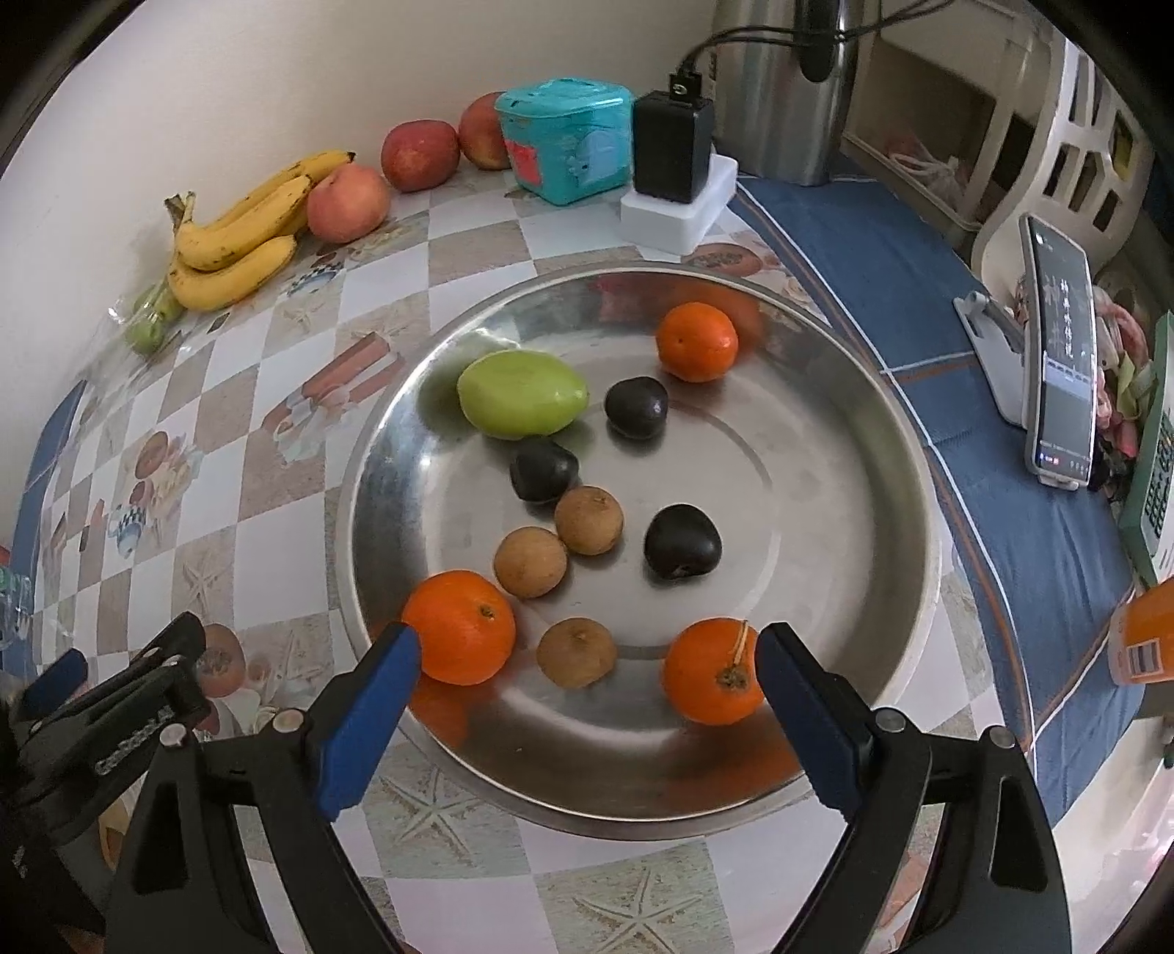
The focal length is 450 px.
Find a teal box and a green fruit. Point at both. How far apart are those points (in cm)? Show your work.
Teal box: at (569, 130), depth ≈ 21.7 cm
Green fruit: at (511, 395), depth ≈ 17.1 cm
Difference across the image ≈ 20.0 cm
Depth difference = 21.7 - 17.1 = 4.6 cm
Straight-line distance = √(difference across the image² + depth difference²) = √(20.0² + 4.6²) = 20.5 cm
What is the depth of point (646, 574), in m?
0.172
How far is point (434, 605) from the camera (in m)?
0.139
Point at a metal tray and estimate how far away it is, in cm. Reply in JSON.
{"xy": [805, 465], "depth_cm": 18.1}
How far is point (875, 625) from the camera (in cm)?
13.9
